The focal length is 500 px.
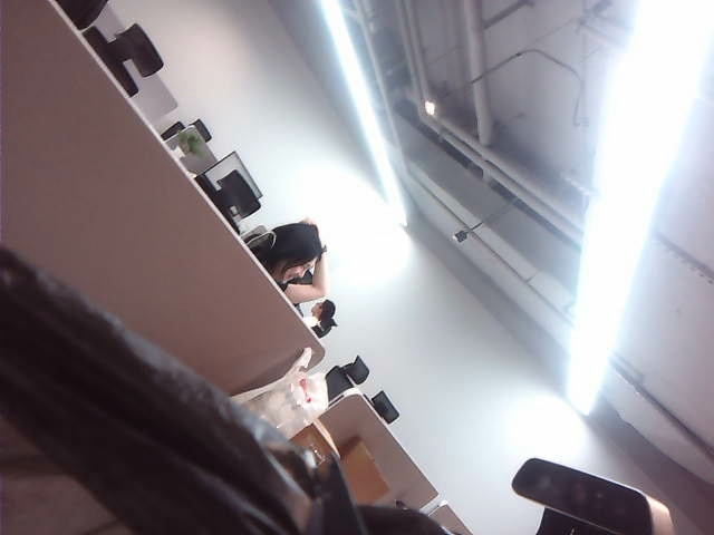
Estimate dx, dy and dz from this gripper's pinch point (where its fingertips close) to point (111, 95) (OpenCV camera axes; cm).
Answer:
(-25.2, -21.6, 42.7)

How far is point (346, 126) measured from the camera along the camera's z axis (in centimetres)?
627.7

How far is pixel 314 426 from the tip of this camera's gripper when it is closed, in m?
0.966

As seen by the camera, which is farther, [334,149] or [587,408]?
[334,149]

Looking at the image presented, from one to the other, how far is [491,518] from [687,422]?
171.4 cm

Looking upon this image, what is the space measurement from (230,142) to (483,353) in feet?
11.447

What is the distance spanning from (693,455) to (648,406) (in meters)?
0.498

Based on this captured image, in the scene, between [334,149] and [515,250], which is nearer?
[515,250]

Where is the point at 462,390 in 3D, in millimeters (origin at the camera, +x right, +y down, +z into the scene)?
(940, 1196, 4975)

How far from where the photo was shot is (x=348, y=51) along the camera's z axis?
5000mm

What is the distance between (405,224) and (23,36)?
6058 millimetres

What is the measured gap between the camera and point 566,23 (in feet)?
10.843

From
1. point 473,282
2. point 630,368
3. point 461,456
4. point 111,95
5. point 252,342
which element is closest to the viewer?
point 111,95

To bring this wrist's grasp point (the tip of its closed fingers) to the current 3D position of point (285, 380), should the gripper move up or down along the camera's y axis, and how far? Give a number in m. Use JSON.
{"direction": "down", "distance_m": 0.167}

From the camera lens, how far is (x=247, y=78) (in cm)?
557.6

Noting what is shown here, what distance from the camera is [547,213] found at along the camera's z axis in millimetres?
4455

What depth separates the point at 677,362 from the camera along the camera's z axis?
3.294 m

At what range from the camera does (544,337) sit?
16.892 feet

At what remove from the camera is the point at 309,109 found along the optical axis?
6.023 meters

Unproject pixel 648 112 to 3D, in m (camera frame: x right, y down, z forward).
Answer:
(1.173, -0.654, 2.118)

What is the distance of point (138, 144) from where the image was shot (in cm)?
56.8

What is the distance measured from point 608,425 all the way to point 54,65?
508.8 cm

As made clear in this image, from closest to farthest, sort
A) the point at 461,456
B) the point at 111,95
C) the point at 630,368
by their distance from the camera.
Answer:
the point at 111,95 < the point at 630,368 < the point at 461,456

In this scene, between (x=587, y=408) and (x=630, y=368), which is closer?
(x=630, y=368)

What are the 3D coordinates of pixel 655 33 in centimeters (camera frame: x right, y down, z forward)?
(105.7, -86.2, 185.9)

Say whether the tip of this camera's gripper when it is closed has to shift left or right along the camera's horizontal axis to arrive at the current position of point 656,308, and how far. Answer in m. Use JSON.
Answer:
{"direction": "right", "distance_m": 1.784}

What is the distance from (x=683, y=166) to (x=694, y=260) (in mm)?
576
